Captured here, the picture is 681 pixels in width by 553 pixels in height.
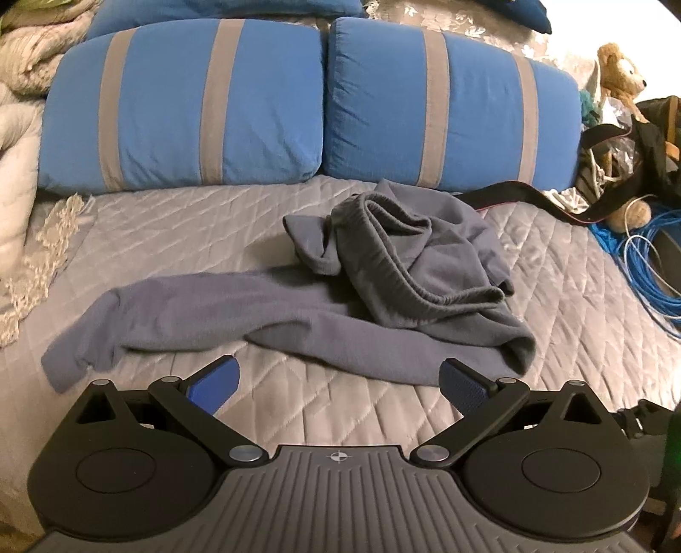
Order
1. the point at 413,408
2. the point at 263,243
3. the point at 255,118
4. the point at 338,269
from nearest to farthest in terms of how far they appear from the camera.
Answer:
1. the point at 413,408
2. the point at 338,269
3. the point at 263,243
4. the point at 255,118

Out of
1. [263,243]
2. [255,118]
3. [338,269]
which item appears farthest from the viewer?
[255,118]

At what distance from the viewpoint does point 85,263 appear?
35.5 cm

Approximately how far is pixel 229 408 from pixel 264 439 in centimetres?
4.1

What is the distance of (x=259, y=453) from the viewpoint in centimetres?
6.1

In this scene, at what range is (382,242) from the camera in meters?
0.287

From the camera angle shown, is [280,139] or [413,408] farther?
[280,139]

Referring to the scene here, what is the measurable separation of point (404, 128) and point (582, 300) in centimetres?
40.8

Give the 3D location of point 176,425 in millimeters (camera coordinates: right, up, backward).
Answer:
(-43, -37, -71)

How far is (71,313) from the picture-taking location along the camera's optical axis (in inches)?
11.33

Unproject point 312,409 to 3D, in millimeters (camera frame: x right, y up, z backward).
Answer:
(-21, -100, -247)

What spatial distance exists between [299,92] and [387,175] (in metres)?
0.216

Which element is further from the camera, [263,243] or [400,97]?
[400,97]

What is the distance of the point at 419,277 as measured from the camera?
11.68 inches

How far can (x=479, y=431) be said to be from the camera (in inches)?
2.62

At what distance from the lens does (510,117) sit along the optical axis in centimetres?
49.0

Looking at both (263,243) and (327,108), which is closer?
(263,243)

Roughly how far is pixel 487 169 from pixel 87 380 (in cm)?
69.5

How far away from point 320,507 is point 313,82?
0.581m

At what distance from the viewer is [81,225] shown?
1.337ft

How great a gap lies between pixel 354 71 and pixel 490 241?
0.363 m

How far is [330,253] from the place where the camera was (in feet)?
1.030

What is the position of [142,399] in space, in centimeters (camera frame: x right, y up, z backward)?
(-6.0, -3.4, -8.0)
